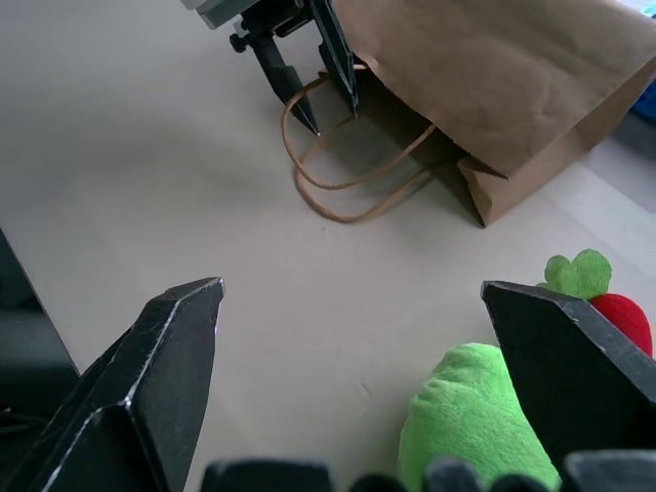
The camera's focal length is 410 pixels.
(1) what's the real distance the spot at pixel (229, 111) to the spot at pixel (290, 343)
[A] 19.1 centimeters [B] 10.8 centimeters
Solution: A
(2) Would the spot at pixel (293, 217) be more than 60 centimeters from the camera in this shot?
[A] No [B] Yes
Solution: A
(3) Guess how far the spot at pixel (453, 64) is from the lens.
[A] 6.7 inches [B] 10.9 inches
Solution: B
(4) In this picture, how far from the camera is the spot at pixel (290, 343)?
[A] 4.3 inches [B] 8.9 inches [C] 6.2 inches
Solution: B
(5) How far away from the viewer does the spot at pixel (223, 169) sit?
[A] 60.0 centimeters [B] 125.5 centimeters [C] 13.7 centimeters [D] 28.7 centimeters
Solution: D
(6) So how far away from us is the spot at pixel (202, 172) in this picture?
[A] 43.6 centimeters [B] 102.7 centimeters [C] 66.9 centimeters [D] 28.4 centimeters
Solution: D
